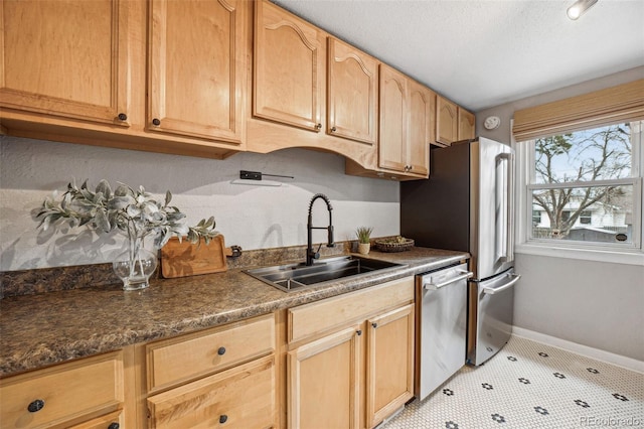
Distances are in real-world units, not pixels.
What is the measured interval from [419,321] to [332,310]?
0.73 meters

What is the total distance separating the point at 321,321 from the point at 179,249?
78 centimetres

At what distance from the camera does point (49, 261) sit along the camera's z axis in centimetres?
112

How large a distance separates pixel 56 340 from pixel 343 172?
178cm

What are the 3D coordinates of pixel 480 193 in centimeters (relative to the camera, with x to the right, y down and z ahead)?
(118, -15, 203)

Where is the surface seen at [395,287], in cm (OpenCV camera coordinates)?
(41, 41, 152)

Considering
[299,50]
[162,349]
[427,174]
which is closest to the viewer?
[162,349]

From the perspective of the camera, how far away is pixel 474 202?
6.71 ft

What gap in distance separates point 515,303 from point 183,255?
2.96 metres

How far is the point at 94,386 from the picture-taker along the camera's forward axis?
0.73 metres

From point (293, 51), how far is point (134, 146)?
0.91 metres

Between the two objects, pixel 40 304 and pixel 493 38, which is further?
pixel 493 38

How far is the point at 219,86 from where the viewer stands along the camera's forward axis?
120 cm

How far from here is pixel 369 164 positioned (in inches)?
72.3

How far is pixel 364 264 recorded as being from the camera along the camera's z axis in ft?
6.38

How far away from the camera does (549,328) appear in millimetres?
2469

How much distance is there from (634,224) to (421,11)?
230 cm

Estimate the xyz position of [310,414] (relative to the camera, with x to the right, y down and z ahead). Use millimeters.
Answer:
(-50, 859, 1173)

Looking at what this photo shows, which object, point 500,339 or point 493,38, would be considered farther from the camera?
point 500,339

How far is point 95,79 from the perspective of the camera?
95cm

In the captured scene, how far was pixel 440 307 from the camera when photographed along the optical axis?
1770mm

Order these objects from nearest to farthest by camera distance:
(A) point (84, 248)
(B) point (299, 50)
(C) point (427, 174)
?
(A) point (84, 248), (B) point (299, 50), (C) point (427, 174)
